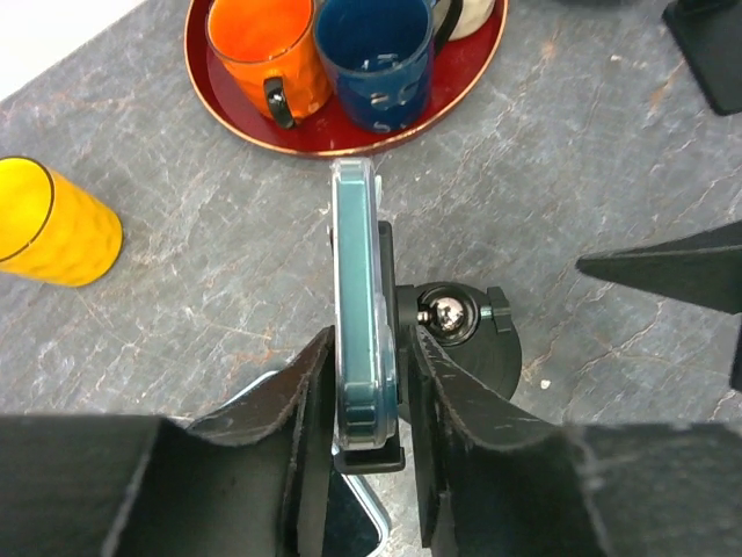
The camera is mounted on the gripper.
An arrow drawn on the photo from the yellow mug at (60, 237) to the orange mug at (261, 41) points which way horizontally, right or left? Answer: right
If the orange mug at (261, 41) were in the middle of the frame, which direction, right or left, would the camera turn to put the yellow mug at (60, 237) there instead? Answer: left
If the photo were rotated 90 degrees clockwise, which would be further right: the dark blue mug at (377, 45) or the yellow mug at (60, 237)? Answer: the dark blue mug
